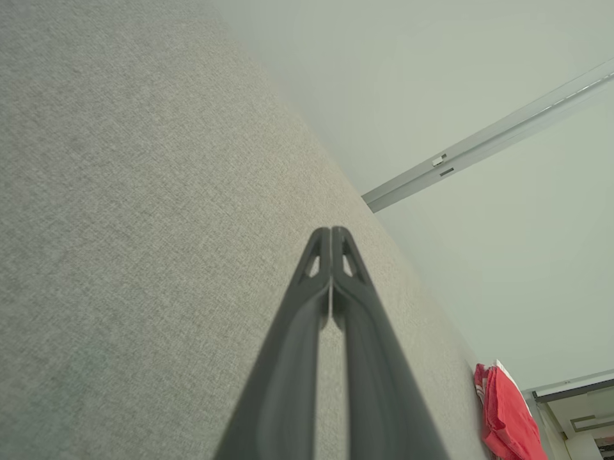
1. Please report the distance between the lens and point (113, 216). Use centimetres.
15.9 cm
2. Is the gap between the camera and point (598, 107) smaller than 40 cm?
No
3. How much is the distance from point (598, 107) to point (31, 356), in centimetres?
86.9 cm
